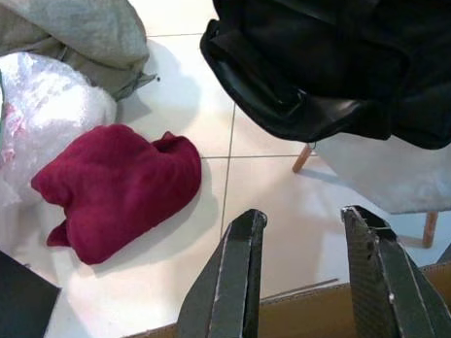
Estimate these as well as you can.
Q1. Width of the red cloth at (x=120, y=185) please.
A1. 32.7 centimeters

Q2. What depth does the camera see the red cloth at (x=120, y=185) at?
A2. 82.7 centimeters

